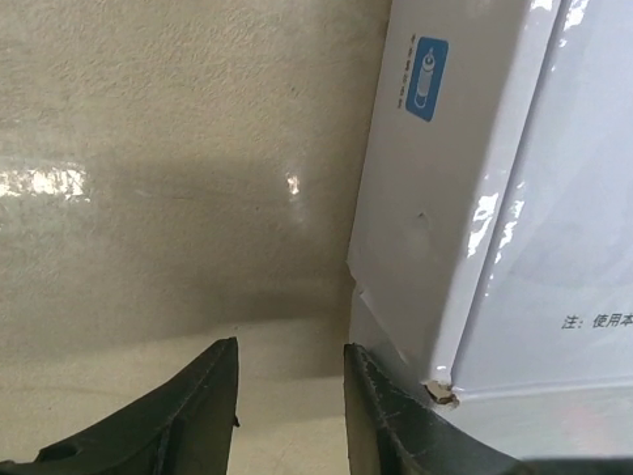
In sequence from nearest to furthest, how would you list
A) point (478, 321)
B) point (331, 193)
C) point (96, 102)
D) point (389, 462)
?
point (389, 462) < point (478, 321) < point (96, 102) < point (331, 193)

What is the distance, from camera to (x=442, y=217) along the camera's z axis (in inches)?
4.01

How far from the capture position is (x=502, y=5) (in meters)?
0.09

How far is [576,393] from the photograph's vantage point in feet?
0.39

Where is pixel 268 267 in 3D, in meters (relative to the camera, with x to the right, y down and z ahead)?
(-0.014, 0.009, 0.155)

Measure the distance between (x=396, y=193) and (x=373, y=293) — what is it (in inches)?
1.12

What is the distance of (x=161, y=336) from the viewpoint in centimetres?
15.6

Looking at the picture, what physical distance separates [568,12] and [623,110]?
2.1cm

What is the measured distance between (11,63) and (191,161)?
4.5 centimetres

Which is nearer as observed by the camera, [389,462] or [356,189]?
[389,462]

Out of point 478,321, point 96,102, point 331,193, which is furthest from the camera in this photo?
point 331,193

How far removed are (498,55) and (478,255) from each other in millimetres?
35

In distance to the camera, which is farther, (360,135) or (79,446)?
(360,135)

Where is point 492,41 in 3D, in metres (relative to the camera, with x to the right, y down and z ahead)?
(0.030, -0.033, 0.088)

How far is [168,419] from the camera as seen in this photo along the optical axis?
86 mm

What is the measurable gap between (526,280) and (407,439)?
0.04 meters

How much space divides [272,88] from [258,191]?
0.092 ft

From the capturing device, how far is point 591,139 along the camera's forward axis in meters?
0.09

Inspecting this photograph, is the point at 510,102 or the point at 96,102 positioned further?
the point at 96,102

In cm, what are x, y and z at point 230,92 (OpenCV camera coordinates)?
(-2.2, -3.7, 13.1)

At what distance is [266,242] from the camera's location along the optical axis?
15.1cm

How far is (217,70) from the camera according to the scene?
128mm

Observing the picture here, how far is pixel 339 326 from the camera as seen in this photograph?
17.0 centimetres
